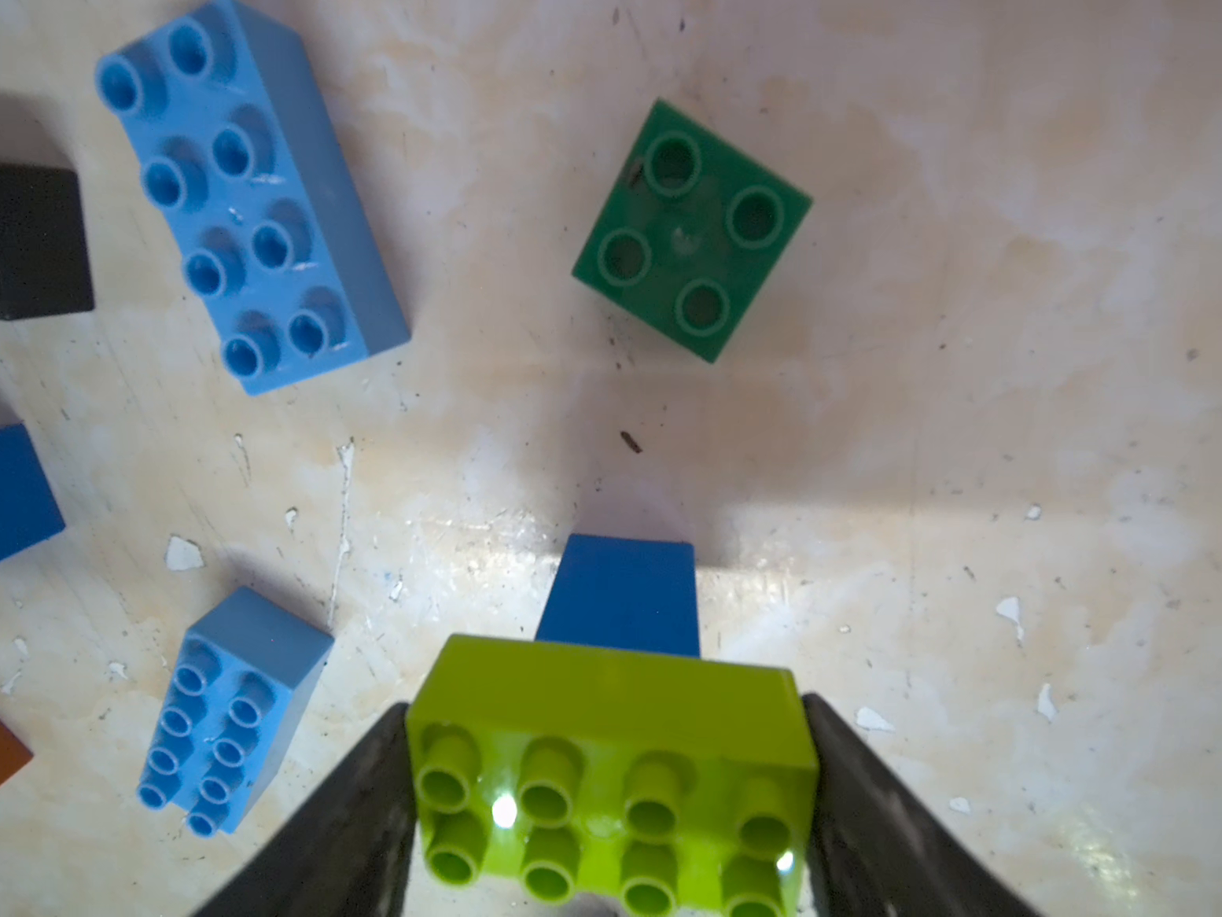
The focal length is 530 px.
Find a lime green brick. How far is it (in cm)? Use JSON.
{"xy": [649, 764], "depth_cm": 8.1}
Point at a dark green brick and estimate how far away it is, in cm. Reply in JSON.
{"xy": [680, 266], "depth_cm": 9.8}
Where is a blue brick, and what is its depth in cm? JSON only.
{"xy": [208, 89], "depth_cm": 9.8}
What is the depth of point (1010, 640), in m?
0.13
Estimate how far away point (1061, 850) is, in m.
0.15
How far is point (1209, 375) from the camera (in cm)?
10.8
